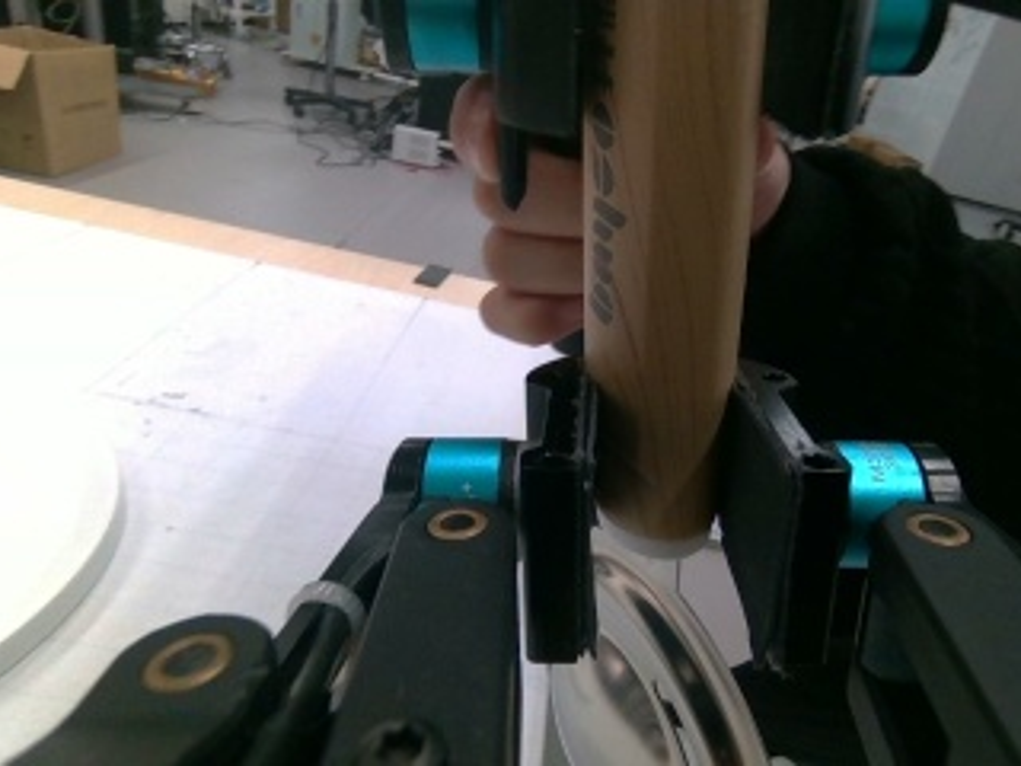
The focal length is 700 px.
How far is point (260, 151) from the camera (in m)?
2.804
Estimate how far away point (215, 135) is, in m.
2.859
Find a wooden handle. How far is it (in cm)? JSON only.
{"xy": [668, 132], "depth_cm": 7.6}
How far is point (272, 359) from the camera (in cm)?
40.9
